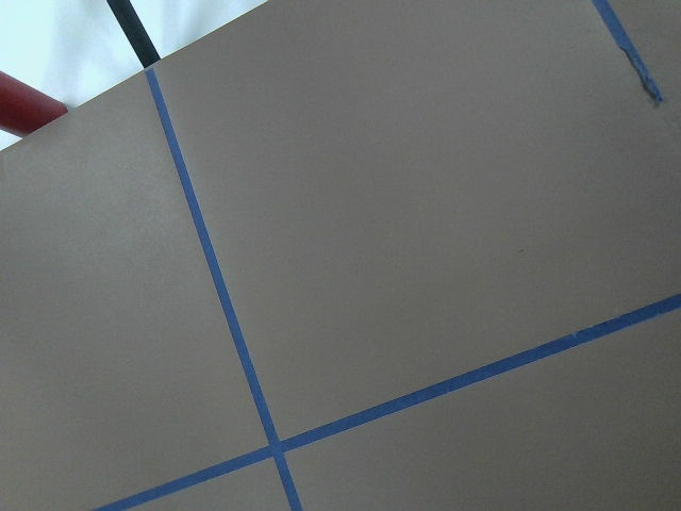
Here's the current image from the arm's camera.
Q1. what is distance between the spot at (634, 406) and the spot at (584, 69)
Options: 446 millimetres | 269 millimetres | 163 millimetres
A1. 269 millimetres

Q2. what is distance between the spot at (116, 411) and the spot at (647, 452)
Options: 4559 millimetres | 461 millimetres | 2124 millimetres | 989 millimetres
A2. 461 millimetres

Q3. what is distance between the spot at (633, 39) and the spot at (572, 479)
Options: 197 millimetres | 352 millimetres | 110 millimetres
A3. 352 millimetres

